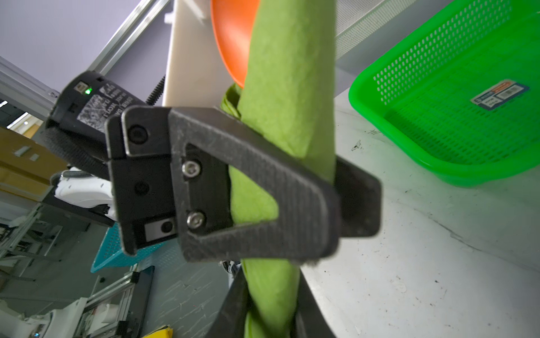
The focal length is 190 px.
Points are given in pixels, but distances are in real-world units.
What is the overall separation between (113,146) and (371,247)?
0.344 m

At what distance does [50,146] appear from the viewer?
0.132 metres

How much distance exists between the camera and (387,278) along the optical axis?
27.0 centimetres

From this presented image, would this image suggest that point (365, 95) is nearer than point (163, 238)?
No

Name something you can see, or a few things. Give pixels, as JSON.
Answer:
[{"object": "sticker", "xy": [499, 93]}]

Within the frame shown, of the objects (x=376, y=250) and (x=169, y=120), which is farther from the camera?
(x=376, y=250)

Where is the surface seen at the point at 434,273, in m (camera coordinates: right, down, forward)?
(0.219, 0.133, 0.246)

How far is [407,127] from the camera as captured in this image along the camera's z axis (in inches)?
14.15

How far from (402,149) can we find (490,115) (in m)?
0.174

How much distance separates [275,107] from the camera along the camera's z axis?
0.185ft

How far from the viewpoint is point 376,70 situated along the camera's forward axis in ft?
1.184

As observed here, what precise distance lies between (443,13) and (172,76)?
47.3 cm

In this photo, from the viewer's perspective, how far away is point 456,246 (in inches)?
9.74

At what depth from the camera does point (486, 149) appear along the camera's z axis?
27.5 centimetres

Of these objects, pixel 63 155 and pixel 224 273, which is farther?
pixel 224 273

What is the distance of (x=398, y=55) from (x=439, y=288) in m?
0.355

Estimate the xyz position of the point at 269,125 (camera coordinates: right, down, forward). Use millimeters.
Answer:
(1, -11, 59)

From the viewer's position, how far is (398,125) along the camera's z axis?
1.216ft
